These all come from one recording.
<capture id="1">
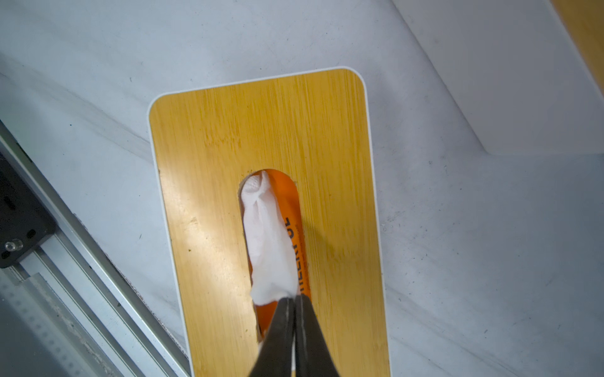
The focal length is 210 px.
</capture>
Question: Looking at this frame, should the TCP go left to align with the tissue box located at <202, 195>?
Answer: yes

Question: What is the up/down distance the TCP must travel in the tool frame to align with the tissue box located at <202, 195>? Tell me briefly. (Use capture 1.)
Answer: Offset is 2.9 cm up.

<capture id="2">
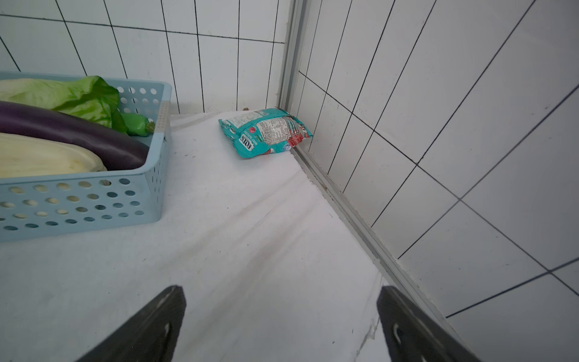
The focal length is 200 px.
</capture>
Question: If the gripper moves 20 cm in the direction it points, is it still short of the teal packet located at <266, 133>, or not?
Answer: yes

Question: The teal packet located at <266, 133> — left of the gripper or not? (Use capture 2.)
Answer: yes

